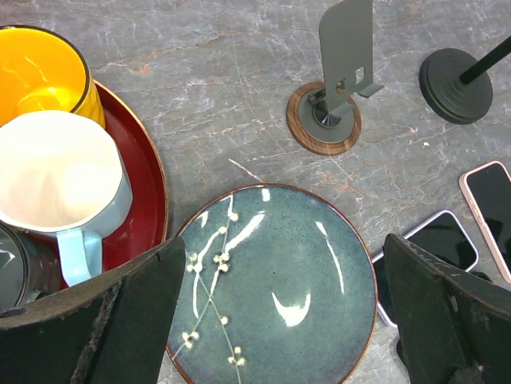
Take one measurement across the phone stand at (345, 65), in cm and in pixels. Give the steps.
Actual size ≈ 16.1 cm
Edges: (312, 152), (371, 1)
Size in the image = sqrt((371 - 312)^2 + (152 - 1)^2) = 162 px
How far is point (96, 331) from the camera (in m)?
0.08
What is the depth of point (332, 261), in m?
0.38
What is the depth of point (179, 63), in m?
0.40
